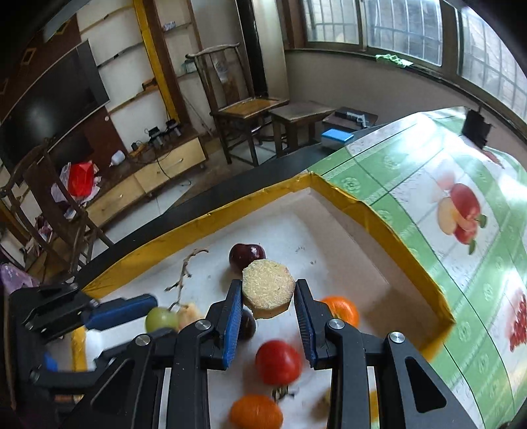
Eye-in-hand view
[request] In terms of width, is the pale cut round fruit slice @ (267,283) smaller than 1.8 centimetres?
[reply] no
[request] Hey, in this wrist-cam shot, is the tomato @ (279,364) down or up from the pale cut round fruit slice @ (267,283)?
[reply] down
